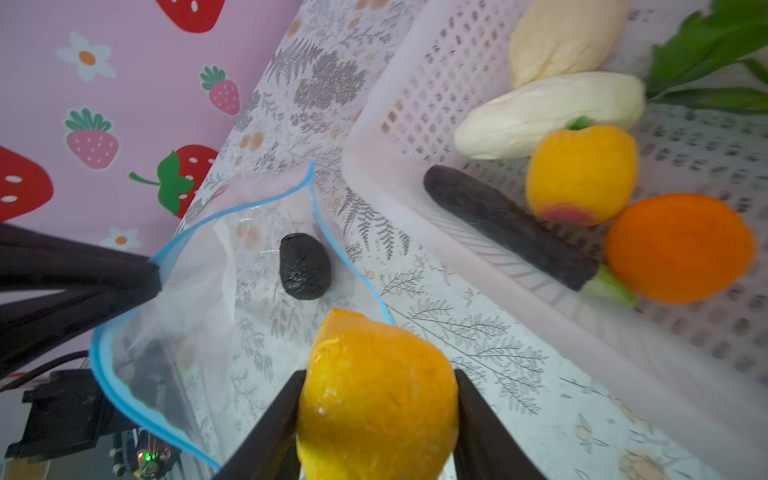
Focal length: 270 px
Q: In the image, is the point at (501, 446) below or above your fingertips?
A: Below.
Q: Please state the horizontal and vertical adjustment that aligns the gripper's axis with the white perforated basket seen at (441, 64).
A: 55 mm right, 104 mm up.
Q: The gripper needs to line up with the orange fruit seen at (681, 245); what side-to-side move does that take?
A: 163 mm right.
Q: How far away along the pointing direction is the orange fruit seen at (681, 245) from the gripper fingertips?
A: 62 mm.
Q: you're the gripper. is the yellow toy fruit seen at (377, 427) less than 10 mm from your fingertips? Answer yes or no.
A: No.
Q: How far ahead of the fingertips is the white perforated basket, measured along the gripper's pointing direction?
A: 198 mm.
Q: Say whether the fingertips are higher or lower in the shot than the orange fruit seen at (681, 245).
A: Lower.
